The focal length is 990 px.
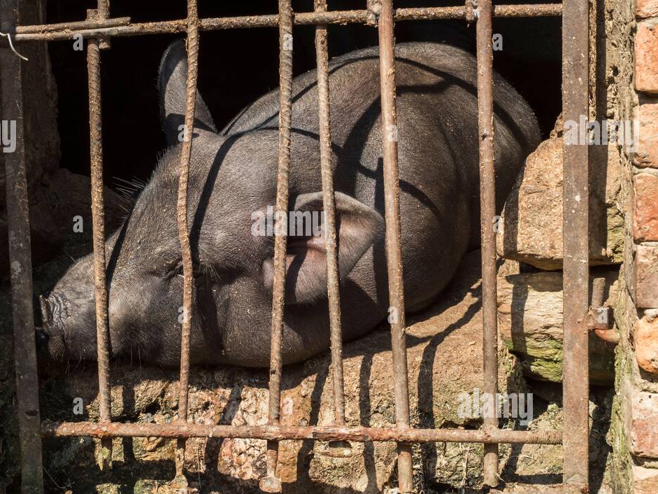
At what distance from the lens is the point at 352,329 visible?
3982 mm

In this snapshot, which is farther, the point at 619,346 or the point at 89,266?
the point at 89,266

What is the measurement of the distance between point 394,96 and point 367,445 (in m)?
1.23

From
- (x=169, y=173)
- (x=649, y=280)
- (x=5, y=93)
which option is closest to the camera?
(x=649, y=280)

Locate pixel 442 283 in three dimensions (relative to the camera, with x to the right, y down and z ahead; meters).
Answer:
(0.48, 0.16, 4.21)

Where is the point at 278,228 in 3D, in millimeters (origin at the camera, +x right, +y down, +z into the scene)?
(-168, -62, 3296)

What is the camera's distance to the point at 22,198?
338 cm

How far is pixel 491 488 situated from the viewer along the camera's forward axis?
3398 mm

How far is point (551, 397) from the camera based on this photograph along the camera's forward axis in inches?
146

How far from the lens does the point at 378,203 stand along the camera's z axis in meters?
4.02

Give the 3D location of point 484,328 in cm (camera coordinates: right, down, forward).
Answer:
(51, 27, 330)

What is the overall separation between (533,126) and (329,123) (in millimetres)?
1975

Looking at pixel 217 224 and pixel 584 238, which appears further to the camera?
pixel 217 224

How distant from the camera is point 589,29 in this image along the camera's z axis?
342cm

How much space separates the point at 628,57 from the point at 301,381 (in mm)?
1667

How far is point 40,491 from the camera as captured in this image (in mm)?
3404

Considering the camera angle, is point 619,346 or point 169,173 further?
point 169,173

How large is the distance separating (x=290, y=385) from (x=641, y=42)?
70.8 inches

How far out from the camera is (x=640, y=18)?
276 centimetres

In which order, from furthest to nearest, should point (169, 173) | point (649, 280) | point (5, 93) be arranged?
1. point (169, 173)
2. point (5, 93)
3. point (649, 280)

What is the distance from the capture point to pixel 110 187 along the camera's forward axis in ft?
21.2

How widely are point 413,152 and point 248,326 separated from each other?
105cm

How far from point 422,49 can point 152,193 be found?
1.70m
